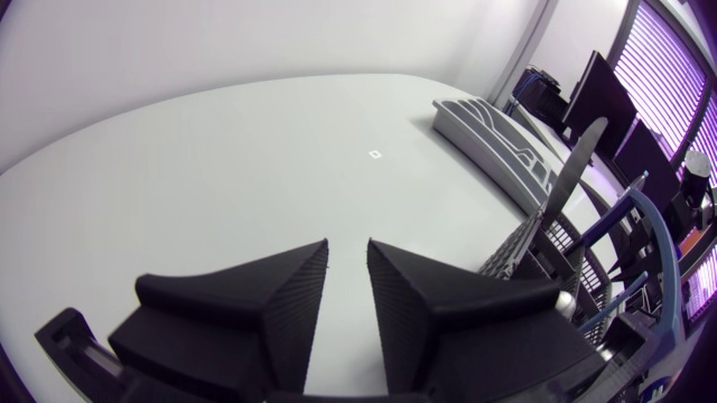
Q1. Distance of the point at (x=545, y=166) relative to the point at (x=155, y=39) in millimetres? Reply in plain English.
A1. About 860mm apart.

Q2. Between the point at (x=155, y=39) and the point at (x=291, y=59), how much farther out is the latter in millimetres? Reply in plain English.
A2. I'd say 220mm.

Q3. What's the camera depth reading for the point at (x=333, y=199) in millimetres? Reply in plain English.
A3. The camera is 297mm from the point at (x=333, y=199).

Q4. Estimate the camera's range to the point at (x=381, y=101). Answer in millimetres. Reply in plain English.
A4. 529mm, roughly.

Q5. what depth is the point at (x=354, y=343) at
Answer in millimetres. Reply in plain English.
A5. Roughly 188mm from the viewpoint.

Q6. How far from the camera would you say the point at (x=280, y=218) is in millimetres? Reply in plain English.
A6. The camera is 258mm from the point at (x=280, y=218).

